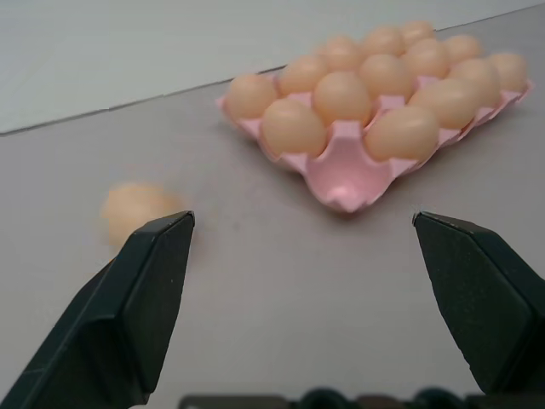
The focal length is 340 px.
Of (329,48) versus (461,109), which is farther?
(329,48)

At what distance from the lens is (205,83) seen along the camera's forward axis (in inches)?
12.21

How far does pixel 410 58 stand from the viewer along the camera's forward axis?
26.1cm

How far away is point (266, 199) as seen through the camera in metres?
0.214

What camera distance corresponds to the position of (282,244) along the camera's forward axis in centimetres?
18.9

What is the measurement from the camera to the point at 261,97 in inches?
8.70

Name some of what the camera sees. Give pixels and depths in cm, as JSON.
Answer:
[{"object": "carton", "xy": [350, 180], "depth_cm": 20.9}, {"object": "loose egg", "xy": [136, 209], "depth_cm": 16.3}]

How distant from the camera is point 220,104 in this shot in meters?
0.237

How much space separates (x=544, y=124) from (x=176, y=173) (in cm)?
29.8

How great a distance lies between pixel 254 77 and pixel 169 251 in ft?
0.585

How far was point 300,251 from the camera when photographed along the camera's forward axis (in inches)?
7.32

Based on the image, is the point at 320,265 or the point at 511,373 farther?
the point at 320,265

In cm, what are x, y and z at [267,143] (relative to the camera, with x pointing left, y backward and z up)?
(0.3, -20.6, 3.8)

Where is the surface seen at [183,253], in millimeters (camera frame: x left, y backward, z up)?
(24, -91, -13)

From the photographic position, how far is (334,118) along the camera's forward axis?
0.219 metres

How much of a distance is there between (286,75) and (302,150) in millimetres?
75

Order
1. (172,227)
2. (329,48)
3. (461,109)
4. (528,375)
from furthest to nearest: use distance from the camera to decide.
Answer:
1. (329,48)
2. (461,109)
3. (172,227)
4. (528,375)
